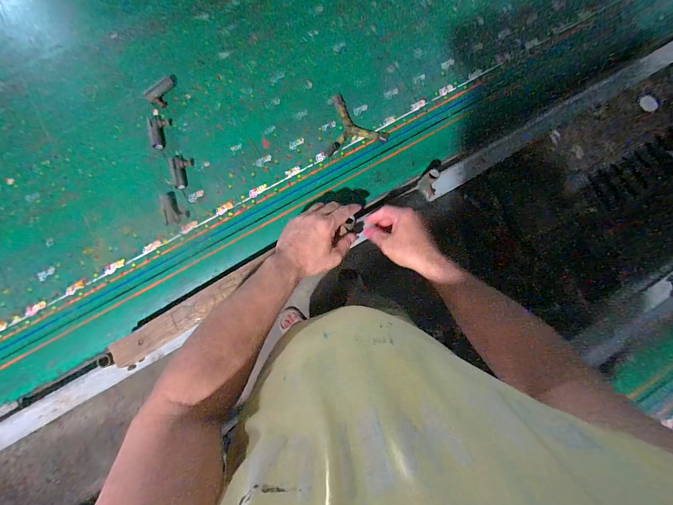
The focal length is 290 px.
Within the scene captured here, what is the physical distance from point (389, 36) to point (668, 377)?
0.830 m

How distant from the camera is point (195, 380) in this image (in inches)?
12.02

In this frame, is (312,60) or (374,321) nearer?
(374,321)

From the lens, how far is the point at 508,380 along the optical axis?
1.328 ft

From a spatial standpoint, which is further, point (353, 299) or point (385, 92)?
point (385, 92)

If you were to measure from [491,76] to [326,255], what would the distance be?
51.7 cm

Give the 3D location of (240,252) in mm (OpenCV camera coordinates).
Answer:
(-189, 0, 561)

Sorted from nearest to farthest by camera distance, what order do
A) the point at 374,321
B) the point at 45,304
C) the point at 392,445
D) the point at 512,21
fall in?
the point at 392,445 < the point at 374,321 < the point at 45,304 < the point at 512,21

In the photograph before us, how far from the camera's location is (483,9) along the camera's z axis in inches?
24.68

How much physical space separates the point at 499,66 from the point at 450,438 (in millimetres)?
703

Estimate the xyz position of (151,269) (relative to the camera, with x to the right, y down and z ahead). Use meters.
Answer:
(-0.356, 0.033, 0.552)

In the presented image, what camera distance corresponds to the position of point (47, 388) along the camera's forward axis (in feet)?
1.720

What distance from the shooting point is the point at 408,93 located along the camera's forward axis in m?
0.612

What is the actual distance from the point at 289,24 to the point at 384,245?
20.65 inches

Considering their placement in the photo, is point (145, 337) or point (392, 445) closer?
point (392, 445)

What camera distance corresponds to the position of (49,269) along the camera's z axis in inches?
21.23

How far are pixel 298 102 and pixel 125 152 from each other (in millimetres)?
360

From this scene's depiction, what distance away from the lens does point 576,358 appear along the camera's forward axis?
370 mm

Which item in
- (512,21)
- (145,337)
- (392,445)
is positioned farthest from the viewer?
(512,21)

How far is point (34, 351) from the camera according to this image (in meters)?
0.523

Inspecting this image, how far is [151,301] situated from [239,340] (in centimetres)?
30.7

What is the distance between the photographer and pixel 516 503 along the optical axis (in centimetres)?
16.7

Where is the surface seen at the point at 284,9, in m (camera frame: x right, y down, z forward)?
(-0.110, -0.521, 0.614)
